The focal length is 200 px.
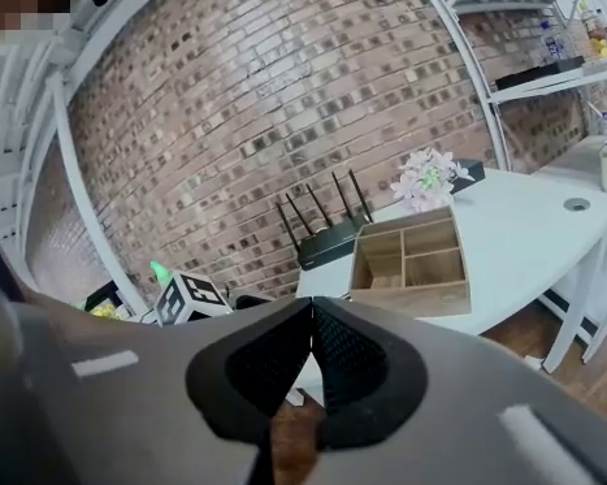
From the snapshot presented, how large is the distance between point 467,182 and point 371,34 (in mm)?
664

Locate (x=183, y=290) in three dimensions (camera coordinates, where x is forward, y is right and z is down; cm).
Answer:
(21.1, -13.5, 5.8)

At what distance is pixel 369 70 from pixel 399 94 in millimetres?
146

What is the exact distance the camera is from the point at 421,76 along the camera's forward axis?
501 mm

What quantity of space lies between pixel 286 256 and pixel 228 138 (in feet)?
1.897

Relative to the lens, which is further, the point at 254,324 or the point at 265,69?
the point at 265,69

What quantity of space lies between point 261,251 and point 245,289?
261 millimetres

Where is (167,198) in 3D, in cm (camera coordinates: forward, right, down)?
(89.0, -70.3, -20.0)

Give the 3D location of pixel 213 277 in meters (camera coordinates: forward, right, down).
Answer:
(1.044, -0.484, 0.200)

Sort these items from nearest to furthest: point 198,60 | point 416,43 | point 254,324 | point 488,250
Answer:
point 254,324 → point 488,250 → point 416,43 → point 198,60

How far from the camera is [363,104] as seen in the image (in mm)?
593

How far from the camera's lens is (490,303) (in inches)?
9.11

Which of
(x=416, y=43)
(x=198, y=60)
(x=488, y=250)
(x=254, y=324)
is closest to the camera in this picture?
(x=254, y=324)

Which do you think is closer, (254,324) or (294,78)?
(254,324)

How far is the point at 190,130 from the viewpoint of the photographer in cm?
72.7

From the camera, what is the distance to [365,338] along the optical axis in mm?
71

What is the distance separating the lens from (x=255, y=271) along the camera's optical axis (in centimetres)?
97.7

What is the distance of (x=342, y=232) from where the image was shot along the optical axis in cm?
63.4

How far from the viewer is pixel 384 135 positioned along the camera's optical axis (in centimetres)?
63.2

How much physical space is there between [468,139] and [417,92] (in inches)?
11.41

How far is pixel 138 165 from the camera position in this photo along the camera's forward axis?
2.767 feet

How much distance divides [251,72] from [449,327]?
96.7cm

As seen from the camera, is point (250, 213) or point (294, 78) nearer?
point (294, 78)
